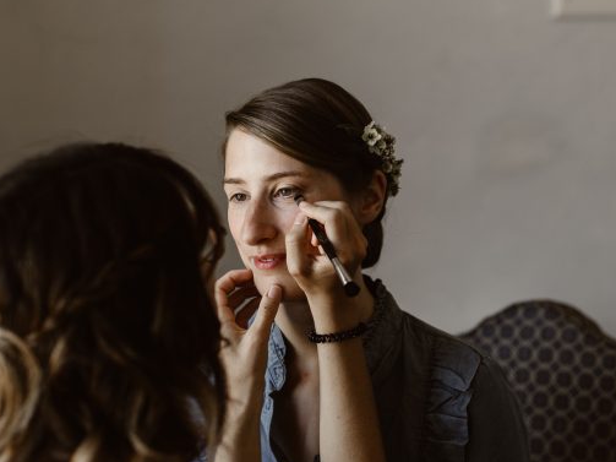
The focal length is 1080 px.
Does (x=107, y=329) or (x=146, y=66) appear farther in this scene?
(x=146, y=66)

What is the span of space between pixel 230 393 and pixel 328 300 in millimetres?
158

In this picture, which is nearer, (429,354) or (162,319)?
(162,319)

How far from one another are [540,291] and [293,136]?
1.53 m

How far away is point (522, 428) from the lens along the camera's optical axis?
4.52 feet

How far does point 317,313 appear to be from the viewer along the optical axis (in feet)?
3.76

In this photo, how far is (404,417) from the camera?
4.43 feet

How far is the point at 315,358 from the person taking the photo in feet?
4.57

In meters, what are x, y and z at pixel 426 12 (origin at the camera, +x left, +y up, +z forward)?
(-0.28, 0.51, 2.52)

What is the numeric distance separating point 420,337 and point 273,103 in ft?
1.17

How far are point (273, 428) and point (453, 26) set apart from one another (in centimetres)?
143

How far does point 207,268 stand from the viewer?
98cm

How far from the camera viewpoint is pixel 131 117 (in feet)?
7.59

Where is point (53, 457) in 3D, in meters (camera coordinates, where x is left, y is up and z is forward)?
(0.21, -0.19, 0.91)

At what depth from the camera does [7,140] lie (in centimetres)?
225

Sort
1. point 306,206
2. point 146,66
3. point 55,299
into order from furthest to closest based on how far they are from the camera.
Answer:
point 146,66, point 306,206, point 55,299

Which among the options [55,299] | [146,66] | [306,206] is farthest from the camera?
[146,66]

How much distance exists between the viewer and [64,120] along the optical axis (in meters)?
2.28

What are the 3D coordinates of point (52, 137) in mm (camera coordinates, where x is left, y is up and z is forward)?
(516, 189, 2277)

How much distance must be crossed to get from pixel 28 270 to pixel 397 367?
2.02ft

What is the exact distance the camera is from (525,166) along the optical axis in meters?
2.65

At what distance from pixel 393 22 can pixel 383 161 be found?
3.80ft
